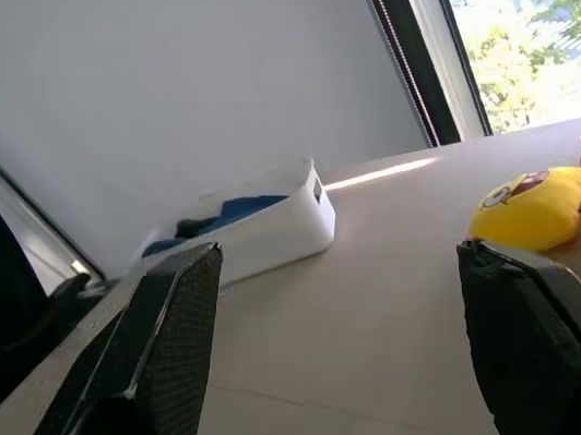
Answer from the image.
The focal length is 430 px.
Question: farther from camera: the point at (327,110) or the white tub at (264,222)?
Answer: The point at (327,110)

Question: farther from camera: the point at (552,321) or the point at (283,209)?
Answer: The point at (283,209)

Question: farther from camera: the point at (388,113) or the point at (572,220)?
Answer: The point at (388,113)

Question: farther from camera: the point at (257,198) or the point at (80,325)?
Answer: The point at (80,325)

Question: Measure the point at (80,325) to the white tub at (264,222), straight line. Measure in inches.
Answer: 17.6 inches

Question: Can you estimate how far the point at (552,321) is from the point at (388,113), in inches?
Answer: 31.1 inches

